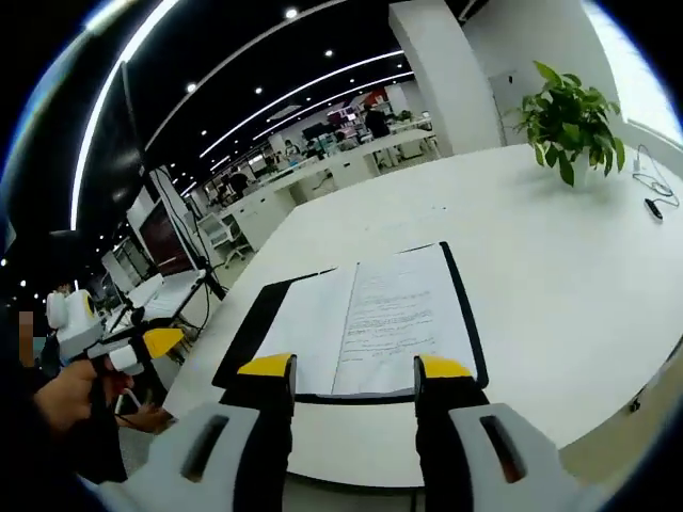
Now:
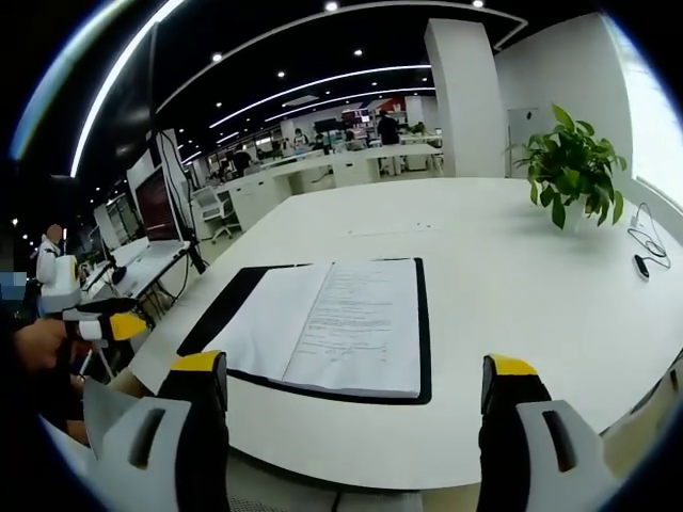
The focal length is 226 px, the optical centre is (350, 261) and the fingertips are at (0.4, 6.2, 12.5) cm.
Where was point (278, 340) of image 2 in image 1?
[319, 353]
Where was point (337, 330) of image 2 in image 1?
[379, 330]
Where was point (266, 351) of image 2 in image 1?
[308, 366]
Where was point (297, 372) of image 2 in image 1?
[346, 383]
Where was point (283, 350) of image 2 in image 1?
[326, 362]
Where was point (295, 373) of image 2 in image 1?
[344, 384]
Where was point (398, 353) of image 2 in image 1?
[447, 342]
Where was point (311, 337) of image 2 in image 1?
[353, 343]
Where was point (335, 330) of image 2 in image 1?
[377, 331]
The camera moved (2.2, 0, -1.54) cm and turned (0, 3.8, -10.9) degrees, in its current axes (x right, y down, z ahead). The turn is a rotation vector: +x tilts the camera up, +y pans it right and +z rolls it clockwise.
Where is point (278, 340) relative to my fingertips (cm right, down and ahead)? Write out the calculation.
Match in image 1: (319, 353)
Lens distortion: small
With the camera's turn undone = (319, 353) rotated by (0, -3.8, 10.9) degrees = (286, 345)
Parallax in x = 286 - 278 = 8 px, too small to triangulate
Depth by eye ~ 34.3 cm
Right of the camera ~ -11.9 cm
Down from the camera ~ 13.1 cm
From the fingertips = (right, down, depth) - fingertips = (-11.9, 13.1, 34.3) - (0.4, 6.2, 12.5) = (-12.3, 6.9, 21.8) cm
Would the fingertips close on that exact spot? no
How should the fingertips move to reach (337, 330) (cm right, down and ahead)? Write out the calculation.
Match in image 1: (379, 330)
Lens distortion: too large to triangulate
Depth by eye ~ 34.2 cm
Right of the camera ~ -1.9 cm
Down from the camera ~ 10.7 cm
From the fingertips = (right, down, depth) - fingertips = (-1.9, 10.7, 34.2) - (0.4, 6.2, 12.5) = (-2.3, 4.5, 21.7) cm
Would the fingertips close on that exact spot? no
